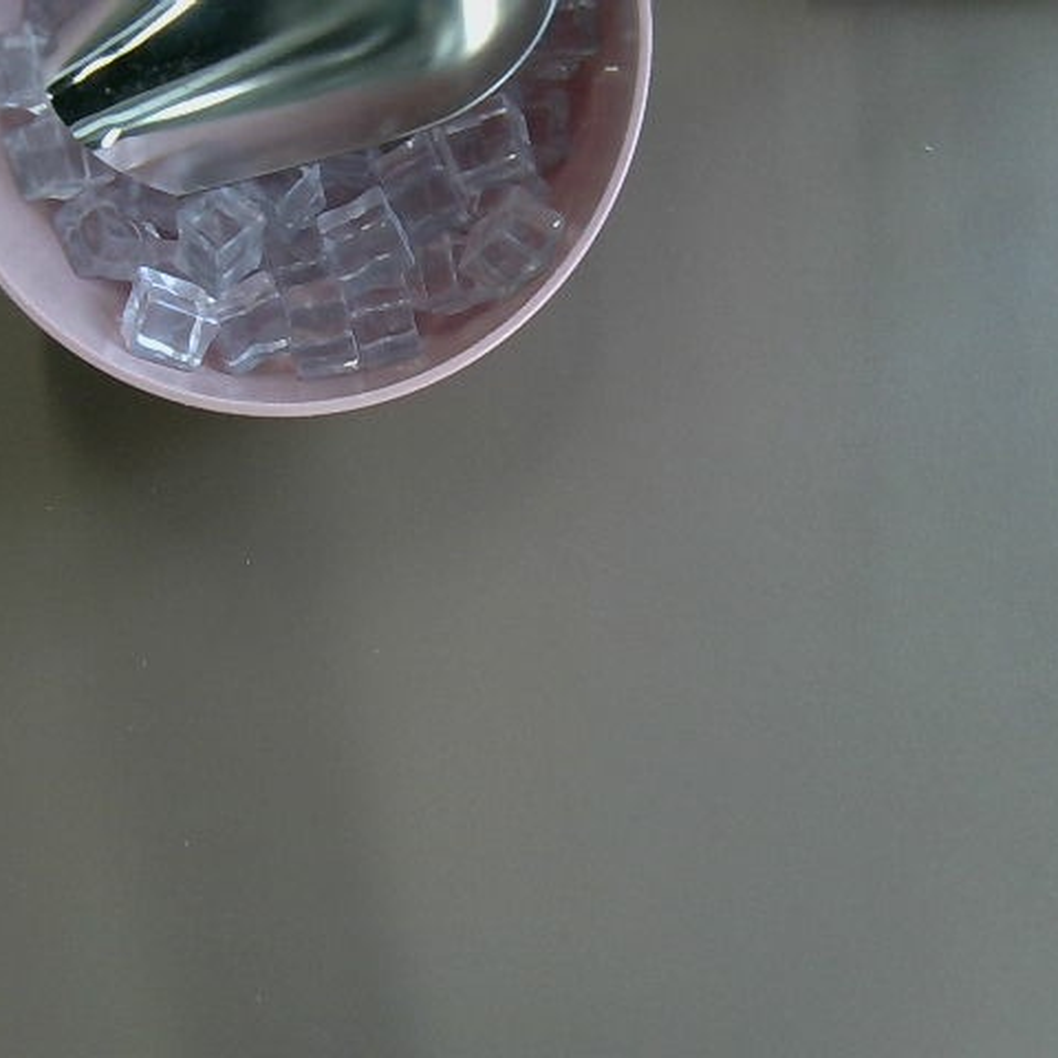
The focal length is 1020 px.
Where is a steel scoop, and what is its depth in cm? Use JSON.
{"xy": [190, 93], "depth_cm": 28.4}
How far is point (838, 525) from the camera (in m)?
0.37
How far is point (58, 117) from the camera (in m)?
0.30
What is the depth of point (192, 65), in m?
0.28
